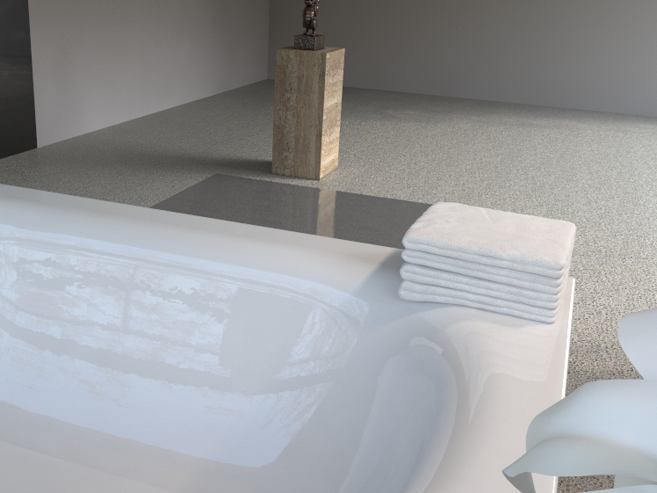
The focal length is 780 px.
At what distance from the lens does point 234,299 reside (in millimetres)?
1808

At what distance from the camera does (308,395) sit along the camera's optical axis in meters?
1.73

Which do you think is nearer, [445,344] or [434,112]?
[445,344]

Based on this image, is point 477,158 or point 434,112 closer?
point 477,158

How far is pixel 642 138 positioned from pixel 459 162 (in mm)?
1887

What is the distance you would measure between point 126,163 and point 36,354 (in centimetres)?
266

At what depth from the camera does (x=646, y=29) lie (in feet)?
22.2

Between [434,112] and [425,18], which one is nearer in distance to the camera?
[434,112]

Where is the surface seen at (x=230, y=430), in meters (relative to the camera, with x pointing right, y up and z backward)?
(-0.22, -0.41, -1.76)

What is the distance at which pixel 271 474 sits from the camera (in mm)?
1696

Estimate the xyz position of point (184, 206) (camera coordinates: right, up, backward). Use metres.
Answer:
(-0.70, 0.20, -3.75)

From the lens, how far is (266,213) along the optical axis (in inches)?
146

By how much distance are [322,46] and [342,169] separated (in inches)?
28.8

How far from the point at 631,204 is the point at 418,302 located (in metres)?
2.97

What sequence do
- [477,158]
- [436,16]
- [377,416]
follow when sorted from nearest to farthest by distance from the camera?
[377,416]
[477,158]
[436,16]

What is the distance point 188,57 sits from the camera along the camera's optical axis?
6.31 m

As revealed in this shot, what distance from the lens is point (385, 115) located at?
633 cm

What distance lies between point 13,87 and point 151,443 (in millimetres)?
3259

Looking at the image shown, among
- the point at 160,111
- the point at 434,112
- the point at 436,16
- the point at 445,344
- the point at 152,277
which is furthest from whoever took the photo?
the point at 436,16

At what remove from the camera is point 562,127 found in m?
6.21

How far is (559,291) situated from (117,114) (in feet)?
14.8

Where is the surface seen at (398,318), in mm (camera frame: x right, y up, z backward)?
(145, -150, -1634)

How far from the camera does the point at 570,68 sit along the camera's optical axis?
23.1 ft
